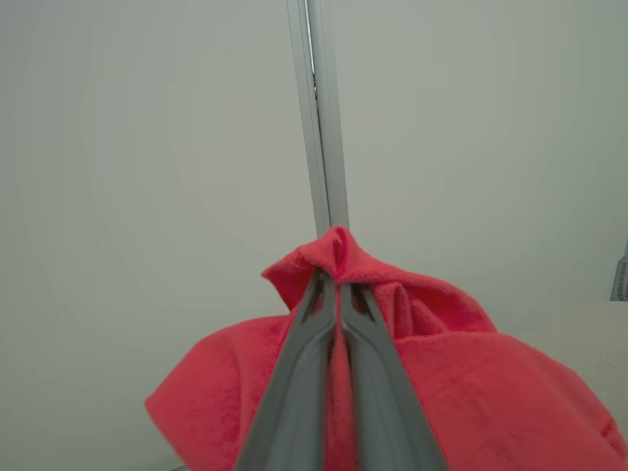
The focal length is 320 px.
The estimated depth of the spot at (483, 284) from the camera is 79.2 cm.
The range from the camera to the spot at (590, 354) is 41.0 cm.
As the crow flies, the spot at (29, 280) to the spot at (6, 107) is 24.7 cm.
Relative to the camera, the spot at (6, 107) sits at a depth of 45.7 cm.
